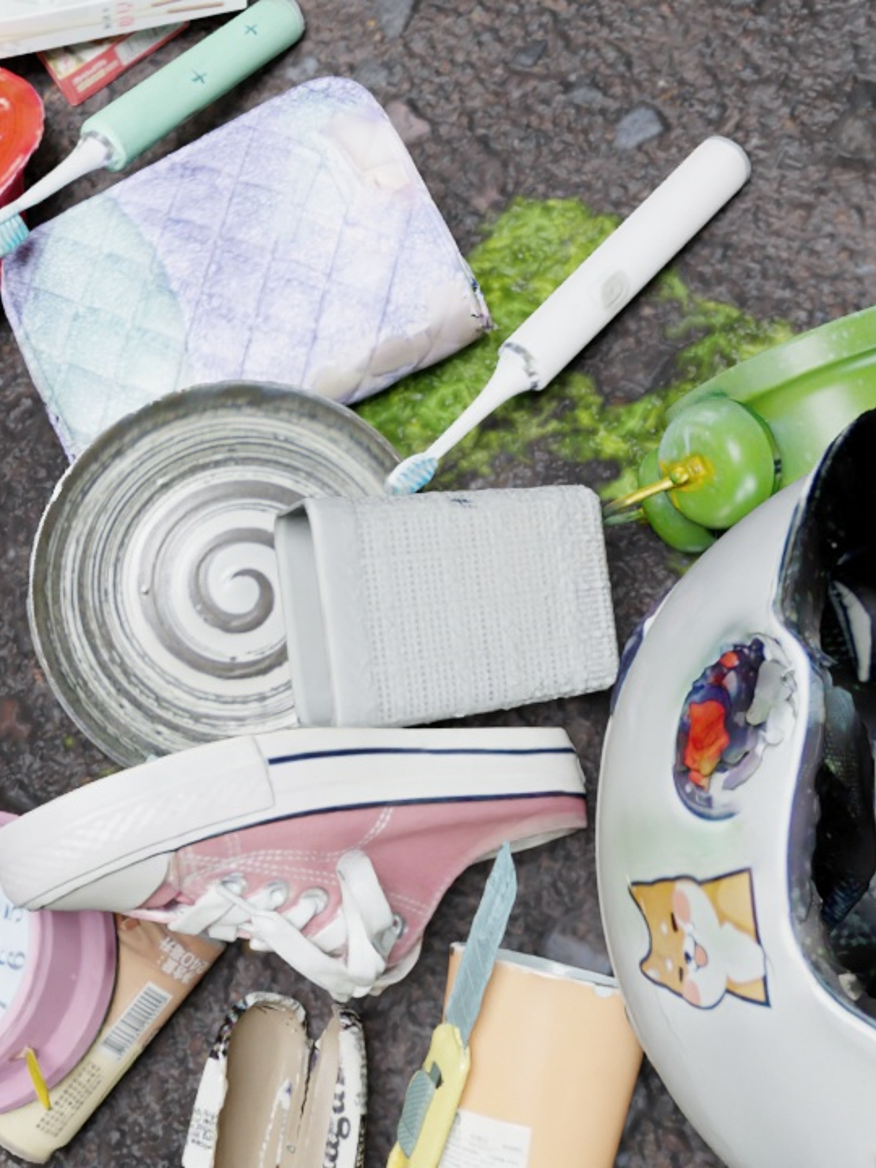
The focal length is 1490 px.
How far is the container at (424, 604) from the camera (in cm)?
58.3
